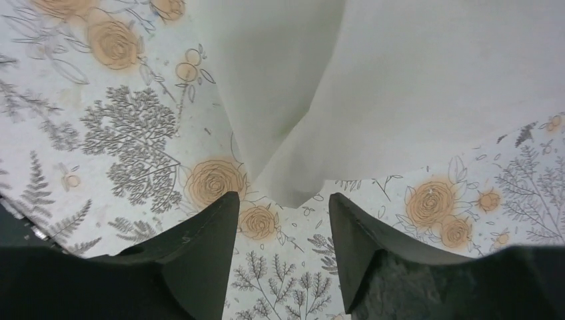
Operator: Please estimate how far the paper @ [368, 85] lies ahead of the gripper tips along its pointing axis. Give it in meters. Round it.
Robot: 0.08
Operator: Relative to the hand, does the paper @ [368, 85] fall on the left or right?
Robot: right
